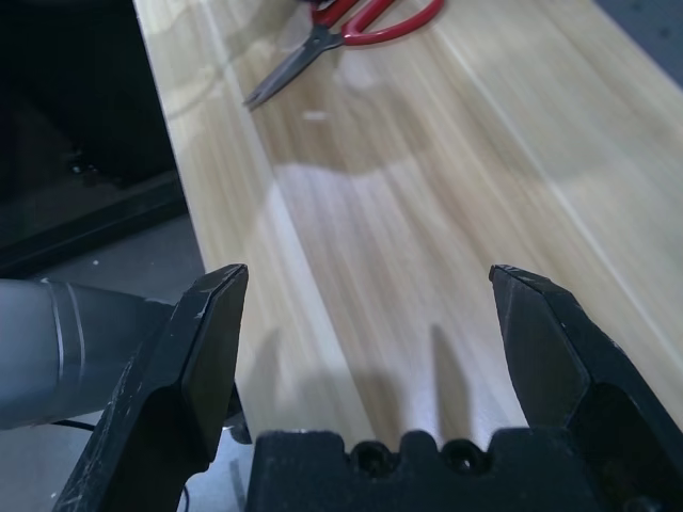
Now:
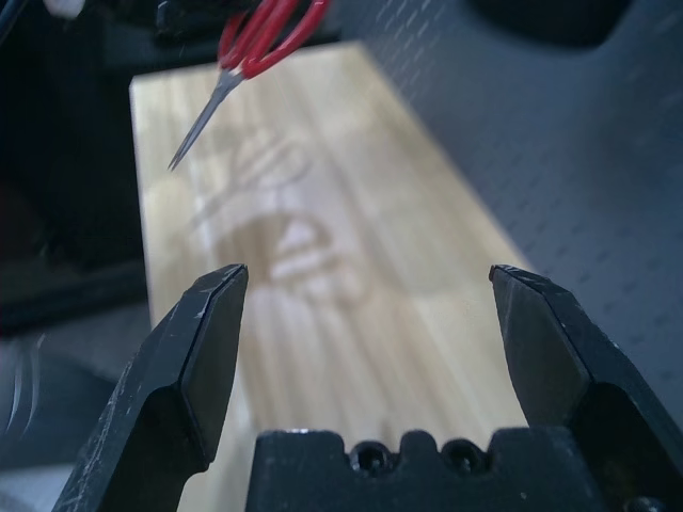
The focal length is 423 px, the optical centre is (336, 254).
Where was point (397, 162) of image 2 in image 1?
out of view
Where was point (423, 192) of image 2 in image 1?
[543, 29]
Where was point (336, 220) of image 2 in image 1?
[423, 82]
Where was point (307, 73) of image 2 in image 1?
out of view
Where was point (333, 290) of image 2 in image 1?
[434, 181]
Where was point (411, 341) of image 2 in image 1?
[555, 244]
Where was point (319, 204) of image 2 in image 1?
[396, 62]
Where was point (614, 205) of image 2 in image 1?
out of view
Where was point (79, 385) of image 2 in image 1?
[130, 320]
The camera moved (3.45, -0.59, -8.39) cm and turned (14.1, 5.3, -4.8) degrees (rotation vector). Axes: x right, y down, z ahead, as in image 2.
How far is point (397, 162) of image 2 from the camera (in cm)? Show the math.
In image 1: out of view, so can't triangulate
Depth ≈ 41.4 cm
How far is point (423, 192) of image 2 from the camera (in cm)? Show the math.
In image 1: (543, 29)
Lens distortion: small
Without the rotation = (543, 29) rotated by (-14.1, -5.3, 4.8) degrees = (493, 169)
Shift in x = 493 - 423 = 70 px
Pixels from centre = 493 - 336 = 157 px
Depth = (focal length · move right - pixels from centre · move ahead) / shift = (423 · 3.45 - 157 · (-8.39)) / 70 = (1459.35 - (-1317.23)) / 70 = 2776.58 / 70 = 39.7 cm
